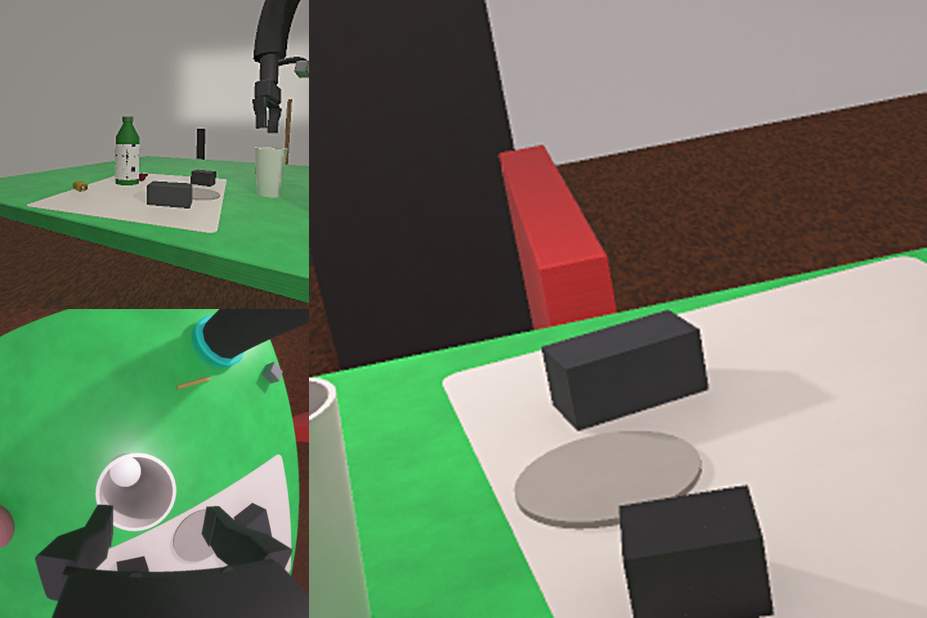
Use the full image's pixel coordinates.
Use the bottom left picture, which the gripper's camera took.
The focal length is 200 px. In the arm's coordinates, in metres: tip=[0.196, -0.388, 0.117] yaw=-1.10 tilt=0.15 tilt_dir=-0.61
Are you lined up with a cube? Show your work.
Cube: at (272, 373)
Going straight down, the gripper lands at: (132, 476)
Gap right in the image ≈ 0.230 m
Gap up in the image ≈ 0.181 m
Image right, in the arm's axes = (cos(yaw), sin(yaw)) = (cos(-1.10), sin(-1.10)) = (0.454, -0.891)
Image up, in the arm's axes = (-sin(yaw), cos(yaw)) = (0.891, 0.454)
Move = gap right × image right + gap up × image up = 0.230 × (0.454, -0.891) + 0.181 × (0.891, 0.454) = (0.266, -0.123) m
Goal = tip + move = (0.196, -0.388) + (0.266, -0.123) = (0.462, -0.511) m
Distance to move = √(0.266² + (-0.123)²) = 0.293 m
Lined up (within 0.02 m)? 0.293 ≥ 0.02, so no
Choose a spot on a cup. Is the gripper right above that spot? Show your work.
Cup: at (136, 490)
Going straight down, the gripper lands at: (132, 476)
Gap right in the image ≈ 0.003 m
Gap up in the image ≈ -0.013 m
Image right, in the arm's axes = (cos(yaw), sin(yaw)) = (cos(-1.10), sin(-1.10)) = (0.454, -0.891)
Image up, in the arm's axes = (-sin(yaw), cos(yaw)) = (0.891, 0.454)
Move = gap right × image right + gap up × image up = 0.003 × (0.454, -0.891) + (-0.013) × (0.891, 0.454) = (-0.010, -0.009) m
Goal = tip + move = (0.196, -0.388) + (-0.010, -0.009) = (0.186, -0.397) m
Distance to move = √((-0.010)² + (-0.009)²) = 0.013 m
Lined up (within 0.02 m)? 0.013 < 0.02, so yes
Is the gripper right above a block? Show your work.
Block: at (254, 519)
Going straight down, the gripper lands at: (132, 476)
Gap right in the image ≈ 0.195 m
Gap up in the image ≈ -0.064 m
Image right, in the arm's axes = (cos(yaw), sin(yaw)) = (cos(-1.10), sin(-1.10)) = (0.454, -0.891)
Image up, in the arm's axes = (-sin(yaw), cos(yaw)) = (0.891, 0.454)
Move = gap right × image right + gap up × image up = 0.195 × (0.454, -0.891) + (-0.064) × (0.891, 0.454) = (0.032, -0.203) m
Goal = tip + move = (0.196, -0.388) + (0.032, -0.203) = (0.228, -0.591) m
Distance to move = √(0.032² + (-0.203)²) = 0.206 m
Lined up (within 0.02 m)? 0.206 ≥ 0.02, so no
